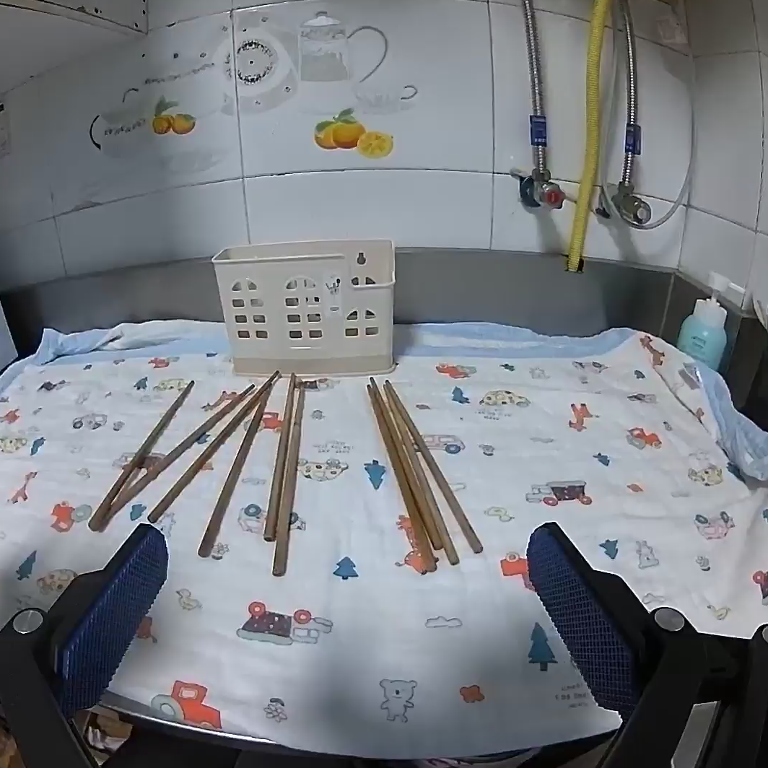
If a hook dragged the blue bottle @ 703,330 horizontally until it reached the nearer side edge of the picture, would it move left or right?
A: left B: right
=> B
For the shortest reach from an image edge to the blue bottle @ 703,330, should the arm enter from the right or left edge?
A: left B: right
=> B
